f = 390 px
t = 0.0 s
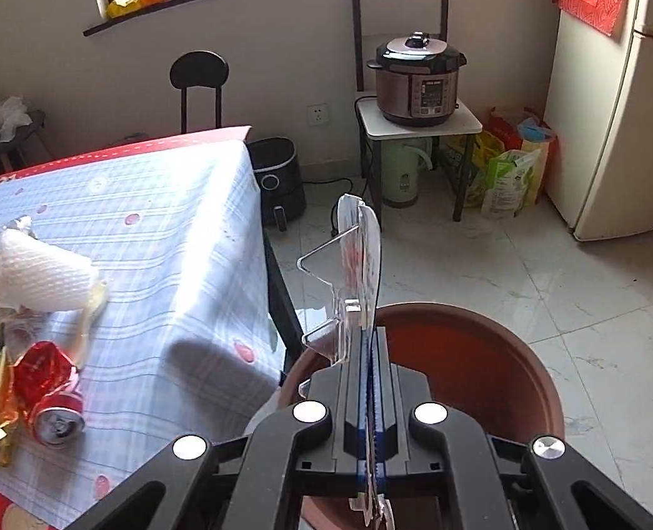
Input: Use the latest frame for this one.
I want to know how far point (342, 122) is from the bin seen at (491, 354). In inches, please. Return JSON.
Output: {"answer_in": 53.3}
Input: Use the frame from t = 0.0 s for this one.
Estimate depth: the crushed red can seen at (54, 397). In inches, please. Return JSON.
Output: {"answer_in": 10.3}
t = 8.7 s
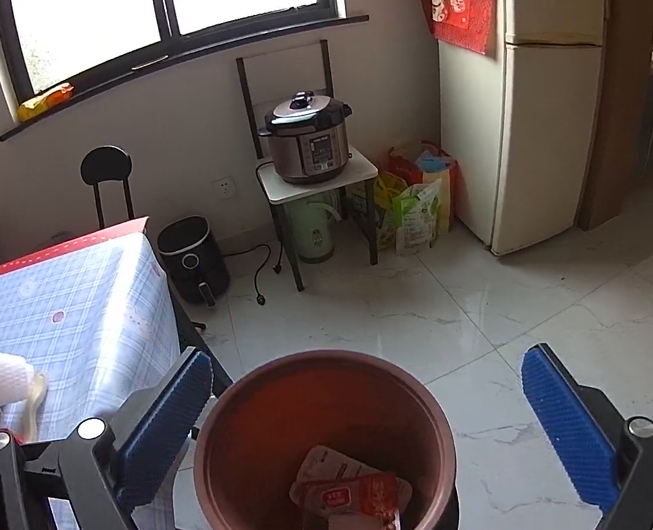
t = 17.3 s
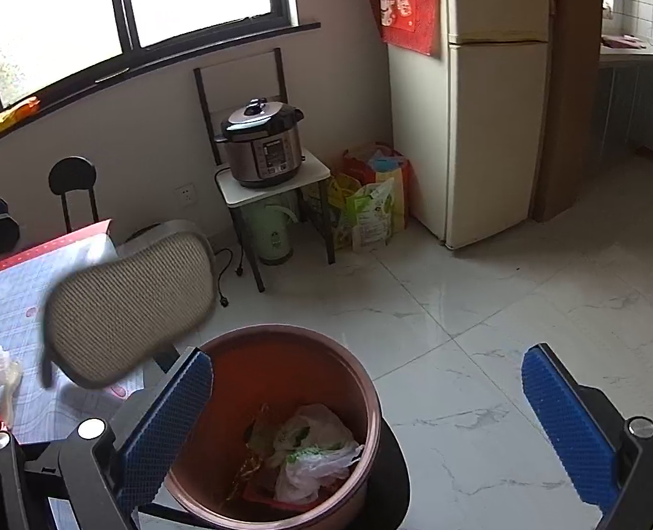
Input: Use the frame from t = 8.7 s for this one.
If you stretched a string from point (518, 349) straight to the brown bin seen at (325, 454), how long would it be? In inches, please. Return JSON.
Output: {"answer_in": 36.0}
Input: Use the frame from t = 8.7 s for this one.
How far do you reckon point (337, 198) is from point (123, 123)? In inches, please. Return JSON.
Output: {"answer_in": 37.2}
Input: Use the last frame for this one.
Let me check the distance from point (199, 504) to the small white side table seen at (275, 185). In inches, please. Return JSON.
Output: {"answer_in": 44.8}
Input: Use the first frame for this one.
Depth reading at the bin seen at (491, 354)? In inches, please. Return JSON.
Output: {"answer_in": 14.3}
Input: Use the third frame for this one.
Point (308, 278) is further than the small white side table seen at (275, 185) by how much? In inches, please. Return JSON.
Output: {"answer_in": 10.2}
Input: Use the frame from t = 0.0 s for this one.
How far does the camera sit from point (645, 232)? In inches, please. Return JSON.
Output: {"answer_in": 49.8}
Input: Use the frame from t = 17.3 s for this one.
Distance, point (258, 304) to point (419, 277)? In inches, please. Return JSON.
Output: {"answer_in": 25.5}
